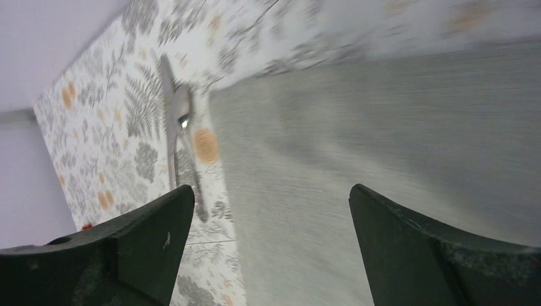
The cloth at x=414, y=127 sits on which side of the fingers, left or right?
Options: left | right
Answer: right
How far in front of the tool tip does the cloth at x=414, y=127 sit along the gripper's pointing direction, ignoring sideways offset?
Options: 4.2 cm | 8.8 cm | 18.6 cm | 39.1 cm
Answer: 4.2 cm
